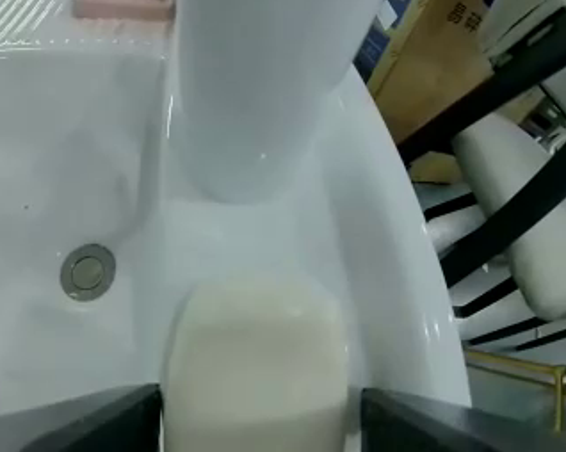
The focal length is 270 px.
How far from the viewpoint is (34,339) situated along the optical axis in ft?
0.573

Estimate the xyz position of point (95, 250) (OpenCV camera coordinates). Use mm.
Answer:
(-186, 20, 230)

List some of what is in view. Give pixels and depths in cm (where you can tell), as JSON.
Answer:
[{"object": "basin drain", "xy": [86, 269], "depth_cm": 21.9}, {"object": "pink ribbed soap dish", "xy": [125, 2]}]

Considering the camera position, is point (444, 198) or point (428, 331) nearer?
point (428, 331)

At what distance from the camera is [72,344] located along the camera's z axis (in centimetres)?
18.7

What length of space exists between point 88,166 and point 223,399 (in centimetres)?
29.2

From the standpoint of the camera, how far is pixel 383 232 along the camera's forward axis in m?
0.098

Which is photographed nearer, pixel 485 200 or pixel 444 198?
pixel 485 200

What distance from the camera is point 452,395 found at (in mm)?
79

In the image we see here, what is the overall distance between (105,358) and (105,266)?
8.9 centimetres

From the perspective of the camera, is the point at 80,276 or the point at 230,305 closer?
the point at 230,305

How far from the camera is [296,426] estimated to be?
0.218 feet

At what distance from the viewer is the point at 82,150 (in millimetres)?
248

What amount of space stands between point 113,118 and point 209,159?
0.241 metres

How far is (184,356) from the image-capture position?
7.2cm

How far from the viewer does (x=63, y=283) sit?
0.206 meters

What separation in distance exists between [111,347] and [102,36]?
0.322 metres

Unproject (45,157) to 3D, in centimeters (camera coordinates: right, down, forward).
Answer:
(-25.7, -8.3, 23.0)
